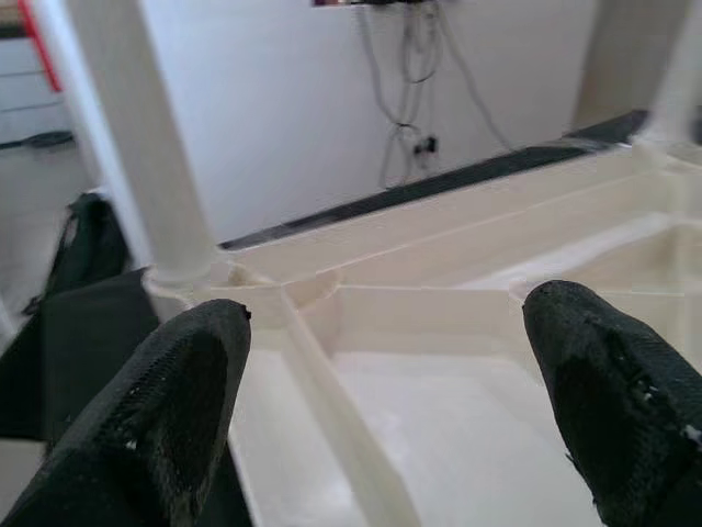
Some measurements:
the surface at [649, 359] depth from viewpoint = 6.6 centimeters
estimated depth of the surface at [239, 328] = 9.3 centimeters
the surface at [632, 338] depth value = 7.0 centimeters
estimated depth of the surface at [598, 301] = 8.4 centimeters
3D dist the surface at [565, 307] to the surface at [598, 301] = 0.6 centimeters
range to the surface at [565, 307] = 8.7 centimeters
the surface at [562, 405] observed depth = 8.4 centimeters
